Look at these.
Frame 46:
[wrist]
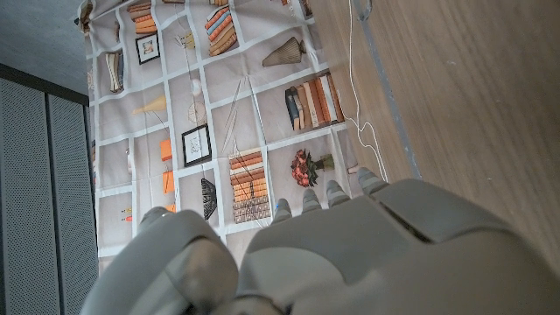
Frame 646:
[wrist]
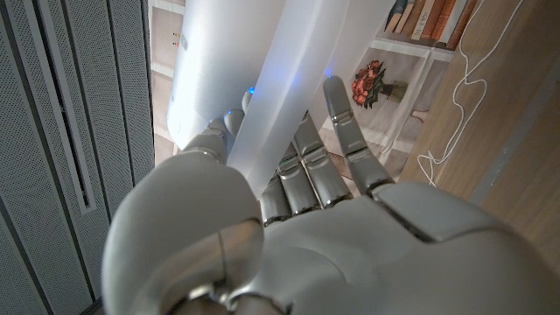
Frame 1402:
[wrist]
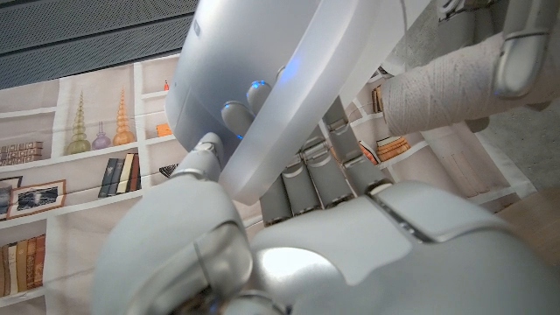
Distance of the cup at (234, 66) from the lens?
11.5 centimetres.
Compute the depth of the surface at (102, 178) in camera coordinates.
51.6 centimetres.
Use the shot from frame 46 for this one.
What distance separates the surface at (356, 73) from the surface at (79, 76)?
170.9 centimetres.
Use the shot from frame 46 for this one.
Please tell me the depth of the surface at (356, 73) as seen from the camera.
34.3 centimetres.
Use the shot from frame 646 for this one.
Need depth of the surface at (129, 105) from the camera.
126.8 centimetres.
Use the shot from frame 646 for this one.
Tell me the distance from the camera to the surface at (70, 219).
112.0 centimetres.
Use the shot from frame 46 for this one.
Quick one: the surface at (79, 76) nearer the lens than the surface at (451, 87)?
No.
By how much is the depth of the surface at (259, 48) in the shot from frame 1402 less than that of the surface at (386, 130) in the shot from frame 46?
17.8 centimetres.
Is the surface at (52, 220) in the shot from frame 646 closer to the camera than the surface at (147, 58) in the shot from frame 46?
No.
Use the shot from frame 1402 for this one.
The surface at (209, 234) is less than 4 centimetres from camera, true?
No.
